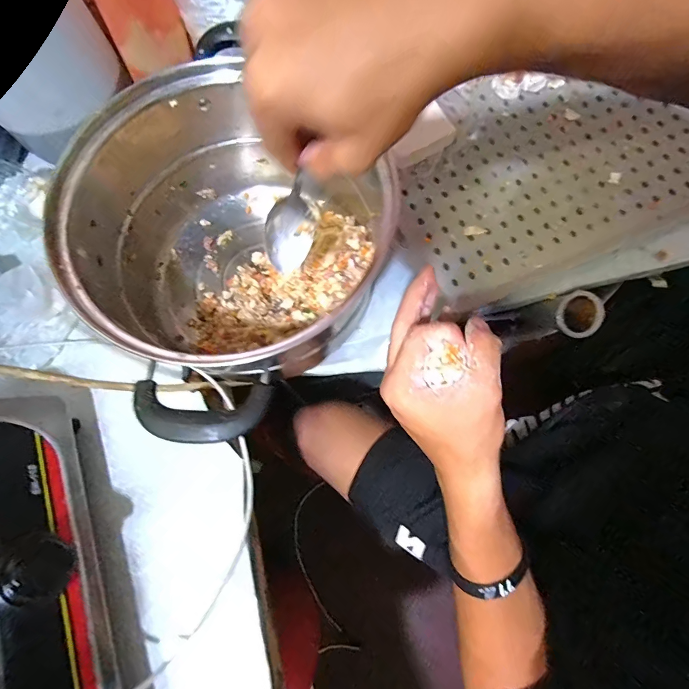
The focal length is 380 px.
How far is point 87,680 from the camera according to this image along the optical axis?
0.927 feet

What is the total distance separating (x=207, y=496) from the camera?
410mm

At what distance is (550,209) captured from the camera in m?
0.428

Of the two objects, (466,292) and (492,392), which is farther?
(466,292)

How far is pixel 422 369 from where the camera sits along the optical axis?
0.841 ft

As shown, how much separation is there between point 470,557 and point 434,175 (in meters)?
0.391

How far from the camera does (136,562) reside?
1.158 feet

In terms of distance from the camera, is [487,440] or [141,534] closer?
[487,440]

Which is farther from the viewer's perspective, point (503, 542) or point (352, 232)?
point (352, 232)

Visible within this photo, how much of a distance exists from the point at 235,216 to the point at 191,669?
0.450 metres

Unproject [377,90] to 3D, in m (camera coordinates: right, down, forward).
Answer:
(0.015, -0.112, 0.167)

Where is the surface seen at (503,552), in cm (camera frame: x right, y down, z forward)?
(11.3, 14.9, 27.2)

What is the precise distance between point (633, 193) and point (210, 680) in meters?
0.654

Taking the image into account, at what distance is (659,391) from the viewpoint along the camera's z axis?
458 mm

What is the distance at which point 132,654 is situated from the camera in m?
0.318

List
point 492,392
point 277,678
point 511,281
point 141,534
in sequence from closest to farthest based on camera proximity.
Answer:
point 492,392 < point 277,678 < point 141,534 < point 511,281

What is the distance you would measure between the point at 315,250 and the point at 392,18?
0.845 feet

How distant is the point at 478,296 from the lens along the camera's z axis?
405mm

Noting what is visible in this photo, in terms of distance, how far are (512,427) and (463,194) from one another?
1.065 feet

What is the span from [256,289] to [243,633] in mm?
345

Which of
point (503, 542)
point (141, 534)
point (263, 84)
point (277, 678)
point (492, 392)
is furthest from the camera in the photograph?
point (141, 534)

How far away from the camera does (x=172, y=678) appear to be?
329mm

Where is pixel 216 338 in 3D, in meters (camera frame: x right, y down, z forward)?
(-0.133, -0.006, 0.394)
